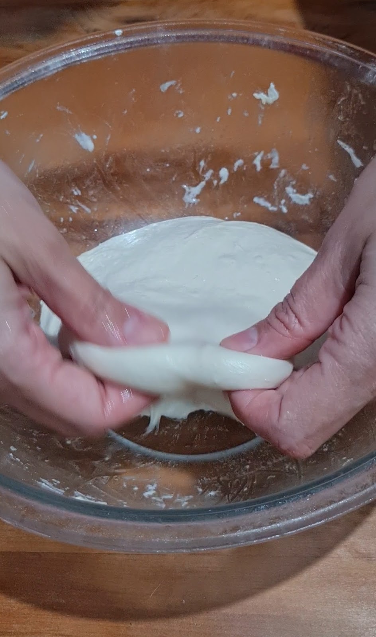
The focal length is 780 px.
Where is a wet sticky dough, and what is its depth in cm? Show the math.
Position in the image: (194, 308)
Edge pixels: (111, 379), (280, 232)
Apparent size = √((280 − 111)² + (379 − 232)²) = 224 px
Physical size ≈ 12.0 cm
Distance from the camera = focal length × physical size ÷ apparent size = 780 × 12.0 ÷ 224 = 41.8 cm
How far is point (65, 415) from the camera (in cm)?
31.8
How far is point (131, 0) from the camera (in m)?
0.546
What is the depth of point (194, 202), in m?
0.494
